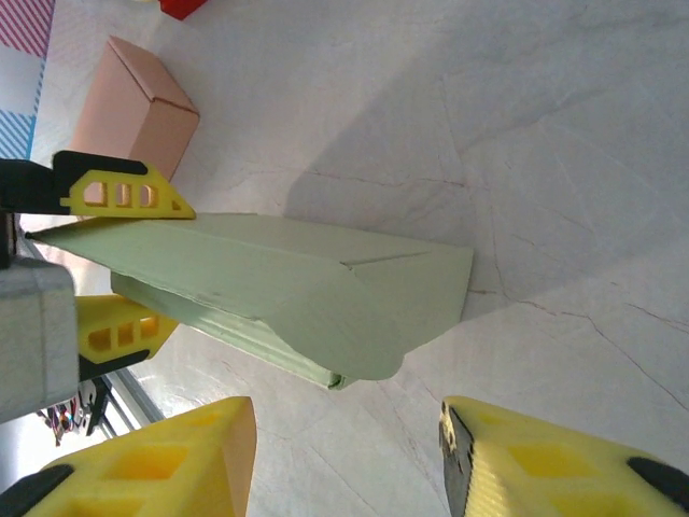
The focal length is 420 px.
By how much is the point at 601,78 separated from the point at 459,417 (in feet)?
0.55

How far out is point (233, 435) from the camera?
80 mm

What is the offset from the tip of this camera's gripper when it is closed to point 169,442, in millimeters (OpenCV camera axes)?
(-30, -4, -21)

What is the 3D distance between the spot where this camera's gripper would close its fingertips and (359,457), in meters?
0.18

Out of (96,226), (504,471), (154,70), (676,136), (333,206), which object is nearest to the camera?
(504,471)

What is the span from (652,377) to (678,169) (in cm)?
8.1

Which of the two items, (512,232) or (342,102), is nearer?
(512,232)

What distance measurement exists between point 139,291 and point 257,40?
8.33 inches

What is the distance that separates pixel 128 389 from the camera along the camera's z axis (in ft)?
1.37

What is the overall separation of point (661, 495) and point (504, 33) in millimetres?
203

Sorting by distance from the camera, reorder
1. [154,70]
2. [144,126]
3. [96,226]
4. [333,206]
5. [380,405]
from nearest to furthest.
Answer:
[96,226], [380,405], [333,206], [144,126], [154,70]

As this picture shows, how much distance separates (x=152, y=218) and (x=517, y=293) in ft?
0.57

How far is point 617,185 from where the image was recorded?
17.2 cm

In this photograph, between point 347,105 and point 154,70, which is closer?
point 347,105

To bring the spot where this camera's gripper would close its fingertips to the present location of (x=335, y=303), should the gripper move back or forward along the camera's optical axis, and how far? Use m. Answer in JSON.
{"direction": "forward", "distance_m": 0.021}

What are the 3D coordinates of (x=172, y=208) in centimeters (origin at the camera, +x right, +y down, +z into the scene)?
(-8.3, -2.6, 21.0)

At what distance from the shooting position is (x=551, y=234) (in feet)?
0.61

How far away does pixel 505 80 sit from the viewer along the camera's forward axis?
19.9cm

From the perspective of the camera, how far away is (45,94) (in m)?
0.57

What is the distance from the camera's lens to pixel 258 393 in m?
0.30

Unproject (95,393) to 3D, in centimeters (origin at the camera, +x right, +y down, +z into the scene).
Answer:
(-26.0, 14.2, 44.6)

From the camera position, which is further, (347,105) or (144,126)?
(144,126)

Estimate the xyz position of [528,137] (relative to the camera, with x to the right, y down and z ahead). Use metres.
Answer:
(0.087, -0.056, 0.193)

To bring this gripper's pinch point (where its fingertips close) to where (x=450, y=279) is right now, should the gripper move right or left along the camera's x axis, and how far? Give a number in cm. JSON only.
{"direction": "right", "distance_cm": 4.8}

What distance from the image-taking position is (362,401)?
24.8 centimetres

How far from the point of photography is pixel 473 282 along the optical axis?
208mm

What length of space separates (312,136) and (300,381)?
16.0cm
